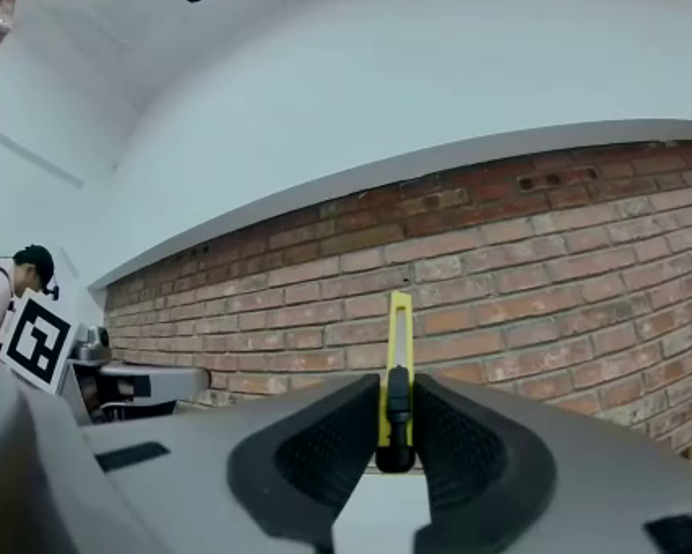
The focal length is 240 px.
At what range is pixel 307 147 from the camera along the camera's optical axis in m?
0.59

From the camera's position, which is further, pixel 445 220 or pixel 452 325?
pixel 445 220

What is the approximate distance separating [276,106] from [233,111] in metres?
0.27

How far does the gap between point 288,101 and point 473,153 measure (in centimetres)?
60.4

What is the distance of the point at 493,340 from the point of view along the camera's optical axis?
1.428 ft

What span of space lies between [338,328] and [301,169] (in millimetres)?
397

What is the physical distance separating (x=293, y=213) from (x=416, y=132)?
0.44 meters

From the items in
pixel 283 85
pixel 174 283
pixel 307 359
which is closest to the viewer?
pixel 307 359

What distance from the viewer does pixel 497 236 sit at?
472 mm

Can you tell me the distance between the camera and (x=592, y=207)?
0.37 metres

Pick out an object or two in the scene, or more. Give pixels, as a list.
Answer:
- utility knife [400, 358]

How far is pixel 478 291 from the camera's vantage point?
470 millimetres

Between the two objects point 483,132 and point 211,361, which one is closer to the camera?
point 483,132

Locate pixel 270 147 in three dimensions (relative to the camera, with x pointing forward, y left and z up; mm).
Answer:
(654, 229, 364)

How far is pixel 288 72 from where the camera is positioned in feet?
2.47

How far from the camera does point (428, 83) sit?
0.48 m

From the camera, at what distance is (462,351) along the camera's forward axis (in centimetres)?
45.9

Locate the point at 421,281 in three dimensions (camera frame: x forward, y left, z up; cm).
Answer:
(53.1, -16.9, -1.2)
